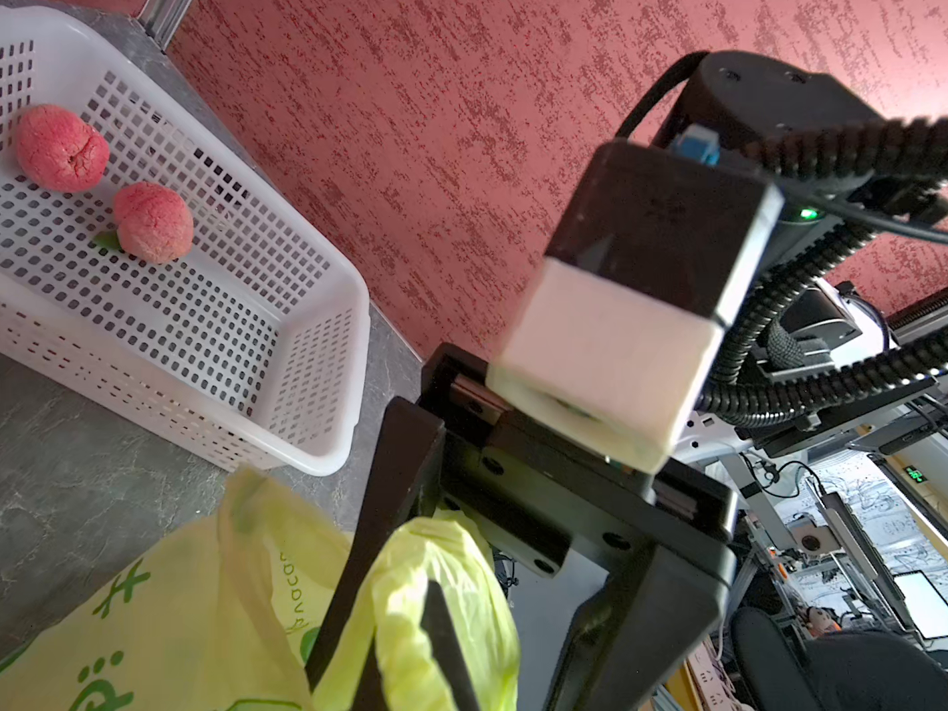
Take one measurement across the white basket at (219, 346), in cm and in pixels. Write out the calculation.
Real size ≈ 25.0 cm
Edges: (10, 355), (153, 83)
Size in pixels = sqrt((153 - 10)^2 + (355 - 83)^2) = 307 px
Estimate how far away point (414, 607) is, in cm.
8.3
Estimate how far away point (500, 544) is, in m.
0.178
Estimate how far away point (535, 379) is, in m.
0.073
